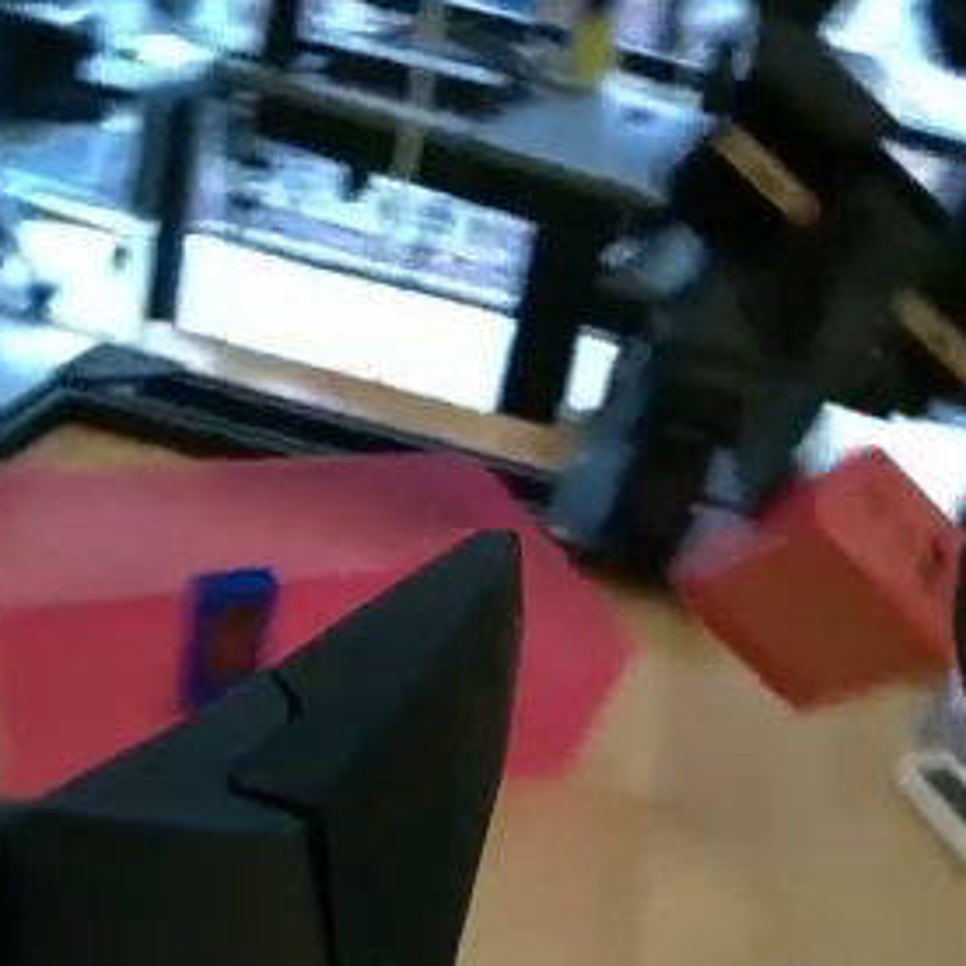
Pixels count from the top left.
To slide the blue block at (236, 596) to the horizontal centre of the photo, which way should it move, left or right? Right
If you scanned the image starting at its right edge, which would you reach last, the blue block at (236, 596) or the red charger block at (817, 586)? The blue block
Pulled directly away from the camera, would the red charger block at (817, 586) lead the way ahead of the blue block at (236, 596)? No
